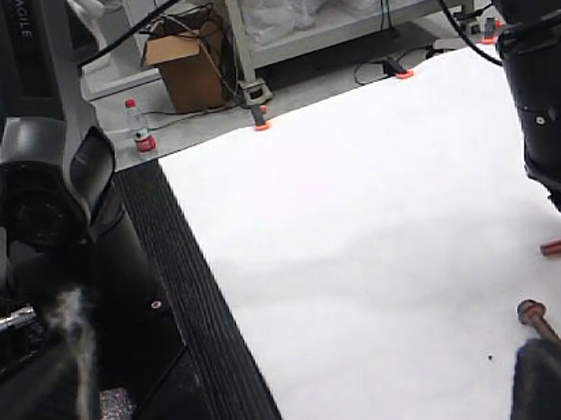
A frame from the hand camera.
Q1. How far would I have to move to get from pixel column 58, row 147 to pixel column 261, row 191 in a straight line, in centimetres? Format: JSON
A1. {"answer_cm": 31.1}

Q2. Quick one: depth of pixel column 126, row 306, in centimetres? Format: JSON
A2. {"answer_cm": 54.9}

Q3. Let me check the distance from pixel column 287, row 2 to pixel column 500, row 347. In centimetres, please. Format: JSON
A3. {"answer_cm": 260.9}

Q4. Is pixel column 512, row 252 in front of pixel column 58, row 147, as seen from the camera? Format: JSON
A4. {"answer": false}

